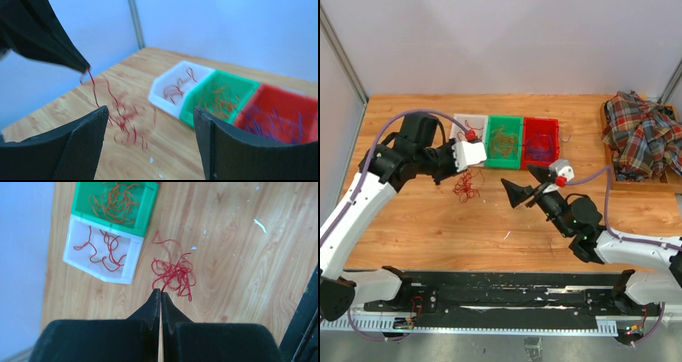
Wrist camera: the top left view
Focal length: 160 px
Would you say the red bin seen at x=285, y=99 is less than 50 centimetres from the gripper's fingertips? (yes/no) yes
